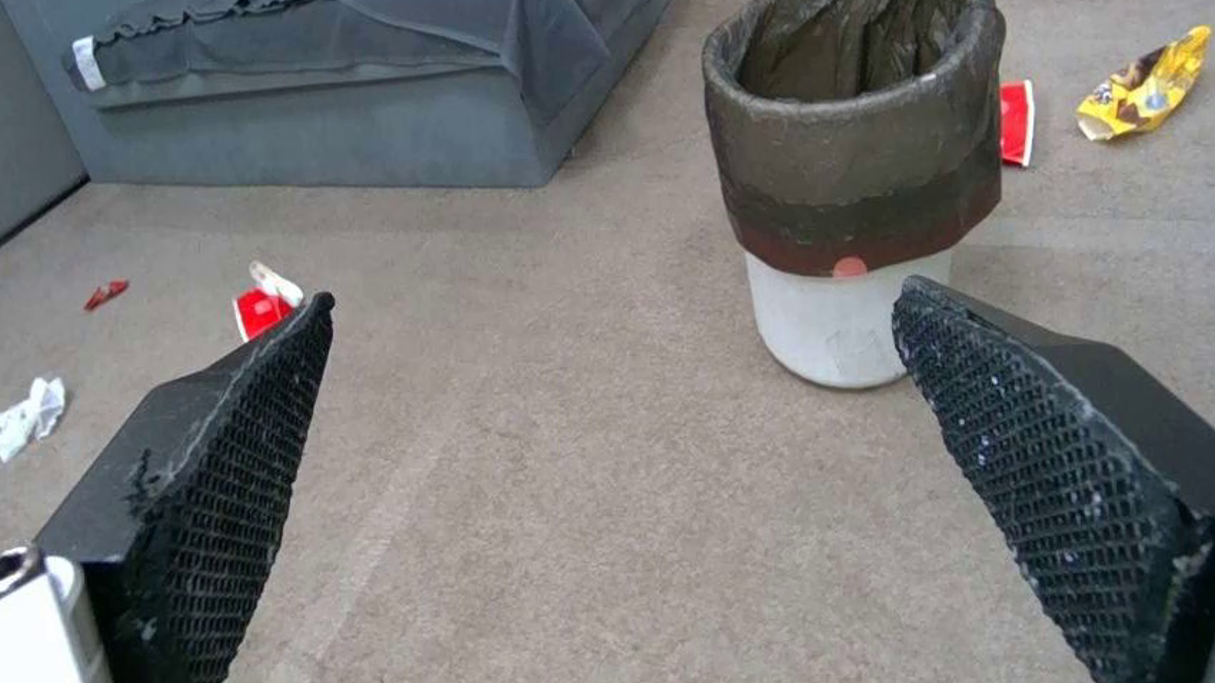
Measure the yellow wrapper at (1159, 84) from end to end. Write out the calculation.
Physical span ≈ 18.4 cm
Opposite edges: (1083, 133), (1204, 56)
Apparent span = √((1204 − 1083)² + (133 − 56)²) = 143 px
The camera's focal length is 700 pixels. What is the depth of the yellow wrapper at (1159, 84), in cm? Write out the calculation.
Depth = focal length × physical span ÷ apparent span = 700 × 18.4 ÷ 143 = 90.1 cm
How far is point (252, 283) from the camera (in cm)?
128.2
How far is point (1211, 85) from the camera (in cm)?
94.0
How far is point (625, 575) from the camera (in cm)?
66.5
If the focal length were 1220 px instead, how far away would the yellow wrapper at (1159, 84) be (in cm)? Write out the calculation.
Depth = focal length × physical span ÷ apparent span = 1220 × 18.4 ÷ 143 = 157.0 cm
